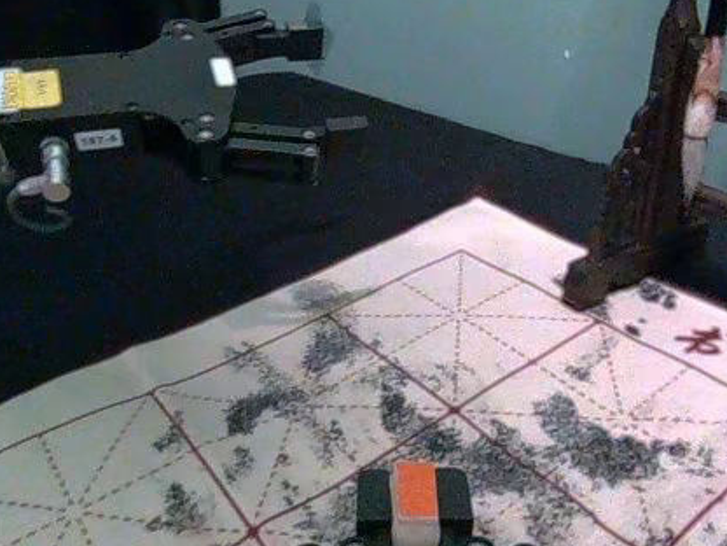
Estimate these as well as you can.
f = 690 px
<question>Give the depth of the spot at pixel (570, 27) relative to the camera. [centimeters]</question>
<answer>48.3 centimeters.</answer>
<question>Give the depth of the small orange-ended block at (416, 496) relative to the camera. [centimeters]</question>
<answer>14.7 centimeters.</answer>
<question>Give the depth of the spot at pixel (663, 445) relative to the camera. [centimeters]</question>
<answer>26.9 centimeters.</answer>
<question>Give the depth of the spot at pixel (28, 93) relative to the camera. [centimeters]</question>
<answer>27.8 centimeters.</answer>
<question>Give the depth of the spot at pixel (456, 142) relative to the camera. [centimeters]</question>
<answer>56.1 centimeters.</answer>
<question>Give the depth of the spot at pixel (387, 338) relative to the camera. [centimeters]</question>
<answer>34.5 centimeters.</answer>
